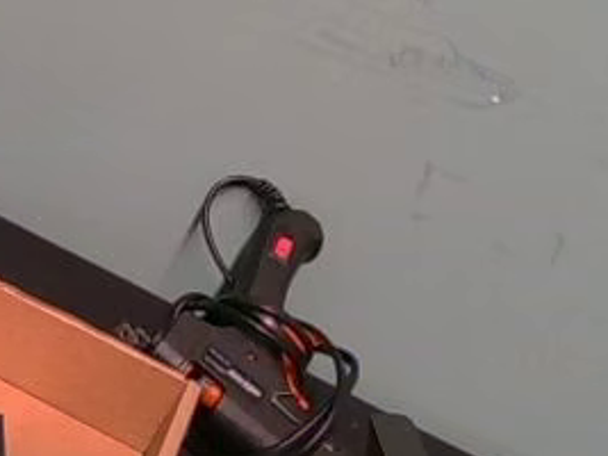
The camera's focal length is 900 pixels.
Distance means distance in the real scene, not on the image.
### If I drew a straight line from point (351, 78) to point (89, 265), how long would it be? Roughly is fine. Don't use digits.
six inches

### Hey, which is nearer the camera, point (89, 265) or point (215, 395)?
point (215, 395)

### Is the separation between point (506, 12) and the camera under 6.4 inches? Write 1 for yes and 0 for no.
0

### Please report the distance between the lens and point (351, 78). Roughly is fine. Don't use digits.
fifteen inches

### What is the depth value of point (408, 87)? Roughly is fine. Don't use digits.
fifteen inches

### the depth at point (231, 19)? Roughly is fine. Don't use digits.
fifteen inches

